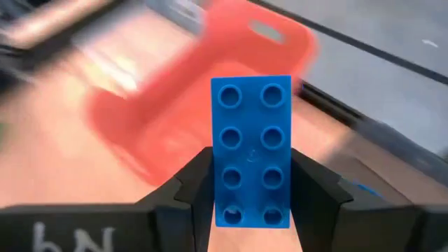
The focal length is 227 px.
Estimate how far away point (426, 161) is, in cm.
26.9
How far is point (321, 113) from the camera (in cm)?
33.7
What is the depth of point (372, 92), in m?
1.126
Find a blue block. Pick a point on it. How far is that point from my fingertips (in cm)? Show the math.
Where the fingertips would meet: pixel (244, 162), depth ~ 10.9 cm
Blue block: pixel (252, 150), depth ~ 9.0 cm
Ahead = object depth - fingertip depth = 9.0 - 10.9 = -1.9 cm
Right of the fingertips ~ 0.1 cm
Down from the fingertips ~ -0.8 cm
Distance = sqrt(ahead**2 + right**2 + down**2) = sqrt((-1.9)**2 + 0.1**2 + (-0.8)**2) = 2.1 cm
